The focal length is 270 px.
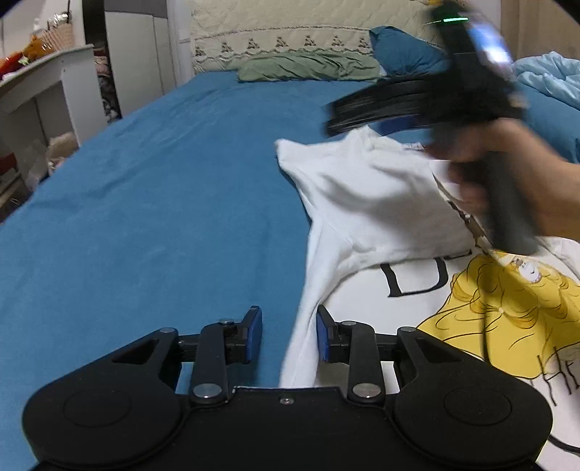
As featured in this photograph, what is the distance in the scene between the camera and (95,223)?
255 millimetres

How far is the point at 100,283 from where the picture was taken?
18.9 centimetres

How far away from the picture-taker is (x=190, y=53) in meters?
1.20

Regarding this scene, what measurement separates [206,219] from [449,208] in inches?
9.66

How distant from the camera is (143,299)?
17.9 centimetres

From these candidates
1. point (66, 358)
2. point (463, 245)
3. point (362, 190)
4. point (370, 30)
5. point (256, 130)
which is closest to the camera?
point (66, 358)

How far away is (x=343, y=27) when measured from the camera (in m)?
1.05

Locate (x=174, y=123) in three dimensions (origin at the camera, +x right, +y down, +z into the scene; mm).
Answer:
(-252, -288, 515)

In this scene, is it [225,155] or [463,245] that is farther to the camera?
[225,155]

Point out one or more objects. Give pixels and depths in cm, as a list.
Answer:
- blue bed (162, 202): 27.4 cm
- white shirt (366, 196): 24.5 cm

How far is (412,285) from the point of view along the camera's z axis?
0.18 metres

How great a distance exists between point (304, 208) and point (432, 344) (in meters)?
0.19

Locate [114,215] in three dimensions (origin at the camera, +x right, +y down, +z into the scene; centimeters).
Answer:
(-19.9, -4.2, 26.2)

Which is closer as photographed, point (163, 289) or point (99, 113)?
point (163, 289)

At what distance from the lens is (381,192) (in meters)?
0.25

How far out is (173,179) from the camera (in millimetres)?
313

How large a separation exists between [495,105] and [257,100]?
65.8 centimetres

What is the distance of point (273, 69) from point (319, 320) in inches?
43.99
